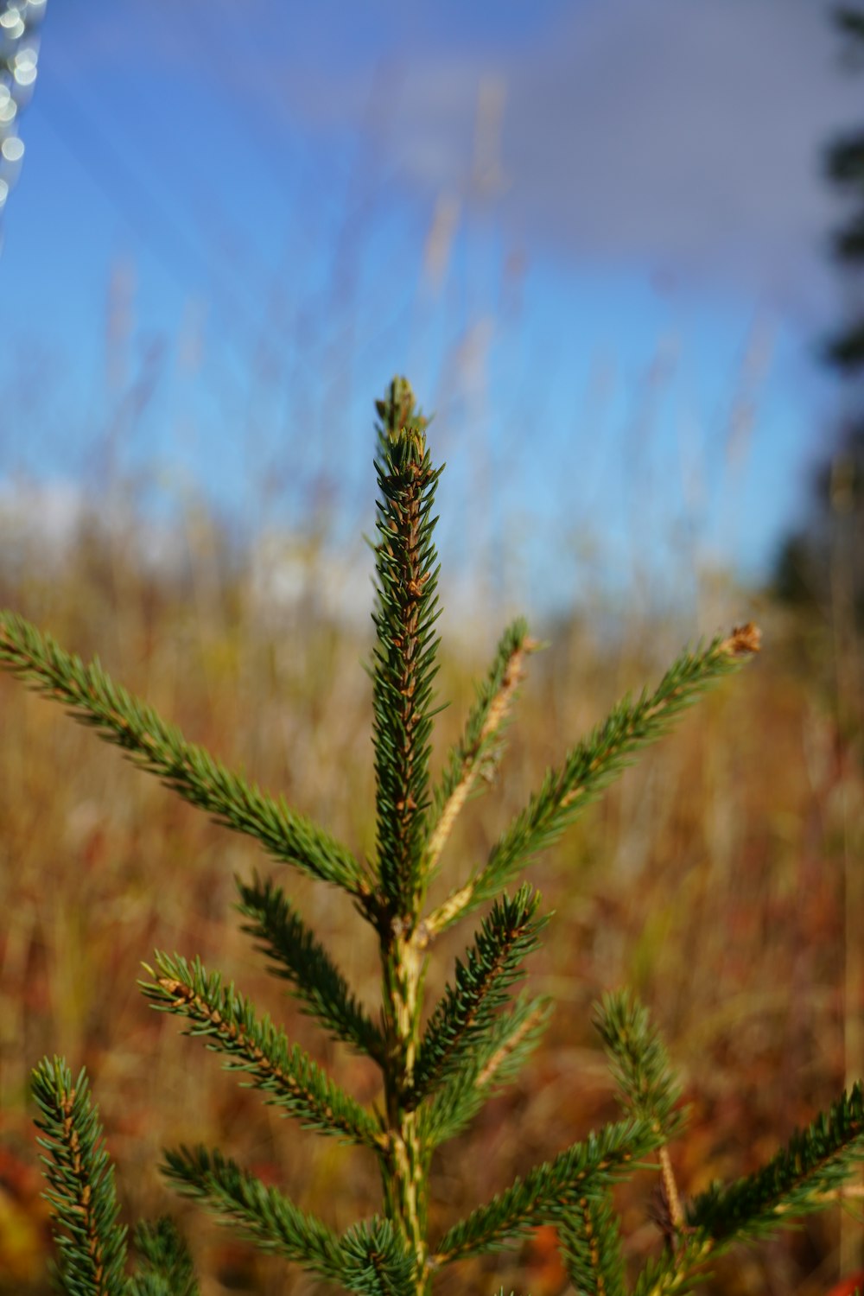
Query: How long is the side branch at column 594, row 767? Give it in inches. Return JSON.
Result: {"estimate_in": 5.3}
